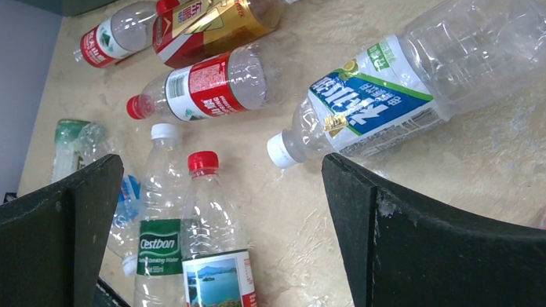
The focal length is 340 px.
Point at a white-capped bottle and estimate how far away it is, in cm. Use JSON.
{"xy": [469, 52], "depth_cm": 19.2}
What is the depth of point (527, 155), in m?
0.215
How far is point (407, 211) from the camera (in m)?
0.083
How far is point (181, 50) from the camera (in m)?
0.383
